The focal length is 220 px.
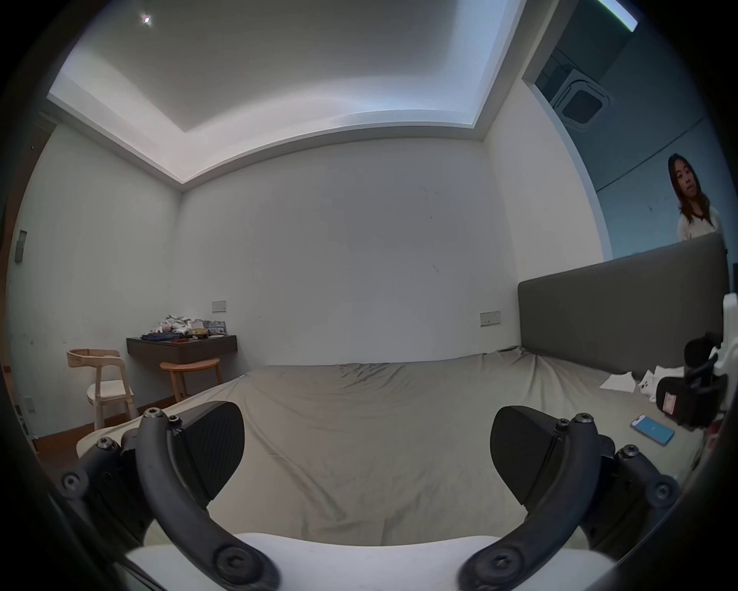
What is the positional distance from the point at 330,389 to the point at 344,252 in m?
0.950

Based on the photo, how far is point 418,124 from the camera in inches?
57.28

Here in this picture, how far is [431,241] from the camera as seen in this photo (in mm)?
1525

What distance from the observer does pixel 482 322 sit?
145.7cm

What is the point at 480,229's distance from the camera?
1.501 m

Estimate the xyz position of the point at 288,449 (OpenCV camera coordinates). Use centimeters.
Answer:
(-23.4, 44.1, 50.7)

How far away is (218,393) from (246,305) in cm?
85.5

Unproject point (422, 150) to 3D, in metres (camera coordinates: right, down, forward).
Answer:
(0.456, -1.263, 1.584)

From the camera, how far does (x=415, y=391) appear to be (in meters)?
0.934

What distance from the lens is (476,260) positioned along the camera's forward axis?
4.889 ft

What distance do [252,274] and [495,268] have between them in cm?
190.3

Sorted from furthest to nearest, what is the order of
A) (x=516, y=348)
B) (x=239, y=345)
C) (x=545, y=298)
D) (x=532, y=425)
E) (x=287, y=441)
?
(x=239, y=345)
(x=516, y=348)
(x=545, y=298)
(x=287, y=441)
(x=532, y=425)

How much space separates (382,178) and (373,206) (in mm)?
266

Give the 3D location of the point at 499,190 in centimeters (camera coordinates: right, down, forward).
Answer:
(110.7, -90.2, 151.0)

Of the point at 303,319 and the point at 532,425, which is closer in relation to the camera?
the point at 532,425

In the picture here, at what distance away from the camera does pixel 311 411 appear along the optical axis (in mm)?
775

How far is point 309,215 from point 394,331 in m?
1.100

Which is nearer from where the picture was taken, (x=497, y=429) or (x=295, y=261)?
(x=497, y=429)

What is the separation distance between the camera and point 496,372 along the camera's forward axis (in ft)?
3.297

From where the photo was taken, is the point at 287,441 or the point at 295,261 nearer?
the point at 287,441

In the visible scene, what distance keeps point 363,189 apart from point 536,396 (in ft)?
5.586

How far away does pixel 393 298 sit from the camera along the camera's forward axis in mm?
1519

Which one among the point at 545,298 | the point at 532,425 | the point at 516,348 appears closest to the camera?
the point at 532,425
